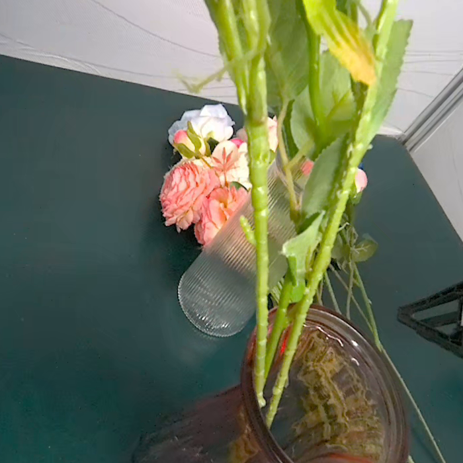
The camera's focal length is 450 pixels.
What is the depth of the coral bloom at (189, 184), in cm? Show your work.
Actual span ~ 7.6 cm
Edges: (165, 224), (203, 162)
Span in the image = sqrt((203 - 165)**2 + (224 - 162)**2) = 73 px
Distance from the camera = focal length * actual span / span in the image = 450 * 7.6 / 73 = 46.8 cm
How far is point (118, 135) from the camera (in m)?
0.571
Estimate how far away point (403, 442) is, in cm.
22.4
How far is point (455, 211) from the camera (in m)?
0.860
